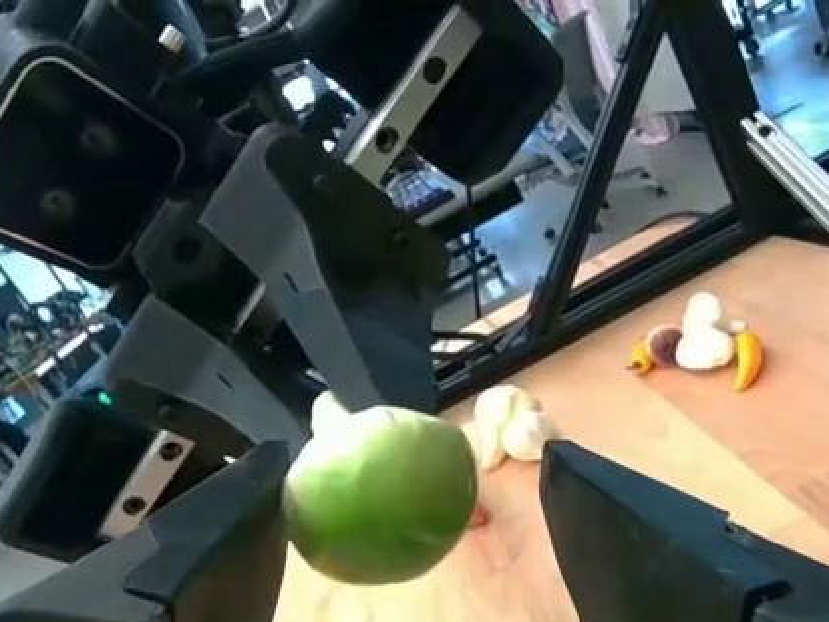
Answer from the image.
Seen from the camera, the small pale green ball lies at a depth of 9 centimetres.
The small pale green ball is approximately 3 centimetres in width.
